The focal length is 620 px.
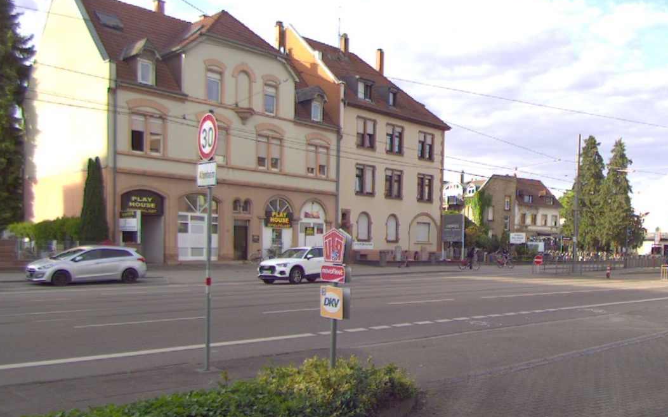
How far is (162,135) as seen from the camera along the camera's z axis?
36859 mm

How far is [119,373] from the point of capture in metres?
8.01

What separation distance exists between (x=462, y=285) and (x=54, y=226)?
22.6 m

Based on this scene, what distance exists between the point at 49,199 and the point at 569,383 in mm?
38328

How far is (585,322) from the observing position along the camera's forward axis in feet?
46.5

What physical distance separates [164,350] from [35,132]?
117 ft

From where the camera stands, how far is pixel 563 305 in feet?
59.2

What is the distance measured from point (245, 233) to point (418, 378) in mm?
33249

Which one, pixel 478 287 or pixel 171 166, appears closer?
pixel 478 287

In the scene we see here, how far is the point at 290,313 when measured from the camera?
48.8 feet

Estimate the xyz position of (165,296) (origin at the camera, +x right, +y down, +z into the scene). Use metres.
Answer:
(-4.64, 2.40, 18.01)

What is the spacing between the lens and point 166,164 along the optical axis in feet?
121

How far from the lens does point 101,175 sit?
34.8 metres

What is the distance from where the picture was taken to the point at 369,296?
19210 mm

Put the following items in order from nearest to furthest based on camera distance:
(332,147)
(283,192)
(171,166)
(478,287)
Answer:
1. (478,287)
2. (171,166)
3. (283,192)
4. (332,147)

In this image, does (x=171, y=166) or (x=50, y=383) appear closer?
(x=50, y=383)

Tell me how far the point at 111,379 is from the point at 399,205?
141 ft

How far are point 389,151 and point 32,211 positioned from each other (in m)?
24.7

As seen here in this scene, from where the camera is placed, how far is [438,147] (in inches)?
2105

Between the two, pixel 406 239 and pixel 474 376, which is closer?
pixel 474 376

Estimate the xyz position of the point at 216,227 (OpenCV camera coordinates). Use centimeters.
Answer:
(-694, 118, 3905)

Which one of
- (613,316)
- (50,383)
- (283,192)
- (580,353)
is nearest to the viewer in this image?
(50,383)

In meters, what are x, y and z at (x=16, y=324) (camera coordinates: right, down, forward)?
(-5.88, 2.12, 12.42)
